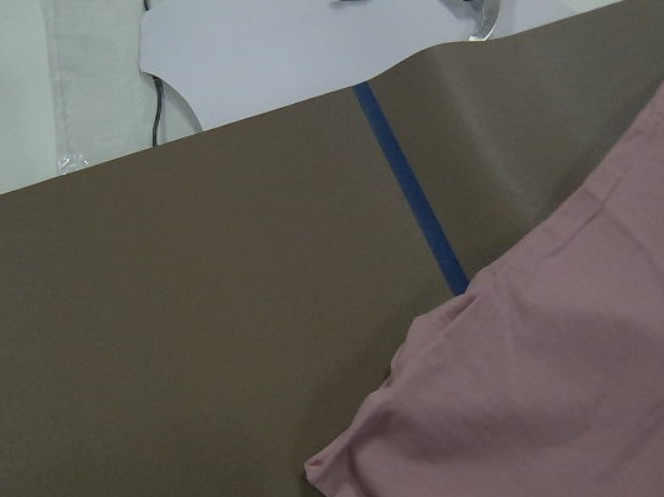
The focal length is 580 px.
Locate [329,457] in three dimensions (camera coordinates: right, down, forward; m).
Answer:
(-0.001, 0.095, 0.260)

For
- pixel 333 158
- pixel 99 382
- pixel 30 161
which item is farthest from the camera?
pixel 30 161

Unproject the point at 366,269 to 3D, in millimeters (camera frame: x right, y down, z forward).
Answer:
(18, 11, 303)

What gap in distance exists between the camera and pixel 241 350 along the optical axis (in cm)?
28.7

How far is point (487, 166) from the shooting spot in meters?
0.328

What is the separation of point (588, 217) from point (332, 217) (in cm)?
13.6

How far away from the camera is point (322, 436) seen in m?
0.266

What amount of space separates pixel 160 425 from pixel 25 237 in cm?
14.1

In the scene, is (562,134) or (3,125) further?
(3,125)

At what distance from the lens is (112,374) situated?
285 millimetres

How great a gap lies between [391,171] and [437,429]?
143mm

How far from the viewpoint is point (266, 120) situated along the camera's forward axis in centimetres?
35.2

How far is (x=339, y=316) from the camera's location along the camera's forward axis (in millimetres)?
292

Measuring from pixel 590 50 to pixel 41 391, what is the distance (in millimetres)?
370

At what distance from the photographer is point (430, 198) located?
1.053 feet

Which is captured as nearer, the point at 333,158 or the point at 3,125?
the point at 333,158

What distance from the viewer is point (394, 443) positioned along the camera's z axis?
0.862 feet

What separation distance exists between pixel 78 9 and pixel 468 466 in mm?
548

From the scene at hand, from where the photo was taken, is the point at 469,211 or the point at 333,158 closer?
the point at 469,211

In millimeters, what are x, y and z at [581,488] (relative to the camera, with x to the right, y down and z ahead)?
(107, 104, 250)

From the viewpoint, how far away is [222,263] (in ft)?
1.016

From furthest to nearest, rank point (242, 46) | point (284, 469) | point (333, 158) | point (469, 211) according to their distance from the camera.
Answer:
point (242, 46)
point (333, 158)
point (469, 211)
point (284, 469)

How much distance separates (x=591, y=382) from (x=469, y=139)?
147 mm
